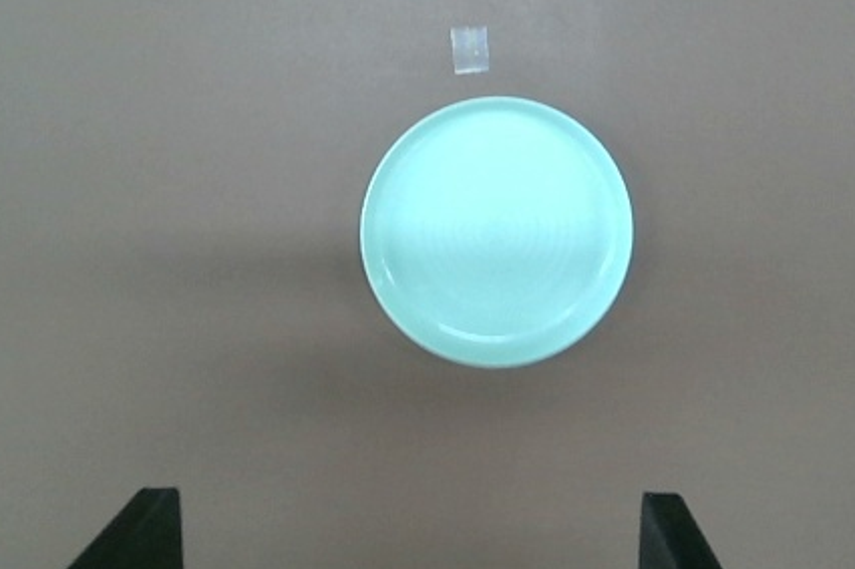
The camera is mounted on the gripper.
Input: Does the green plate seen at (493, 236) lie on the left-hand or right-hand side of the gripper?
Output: right
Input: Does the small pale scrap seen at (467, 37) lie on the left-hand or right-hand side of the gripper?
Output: right
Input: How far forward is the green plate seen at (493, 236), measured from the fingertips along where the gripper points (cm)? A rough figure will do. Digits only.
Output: 38
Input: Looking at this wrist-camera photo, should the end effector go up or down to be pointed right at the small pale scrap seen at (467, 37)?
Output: up
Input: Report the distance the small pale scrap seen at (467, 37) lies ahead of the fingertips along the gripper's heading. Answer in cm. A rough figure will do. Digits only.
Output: 37
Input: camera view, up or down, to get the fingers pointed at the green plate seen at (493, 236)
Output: up
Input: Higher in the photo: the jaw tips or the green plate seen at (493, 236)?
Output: the green plate seen at (493, 236)
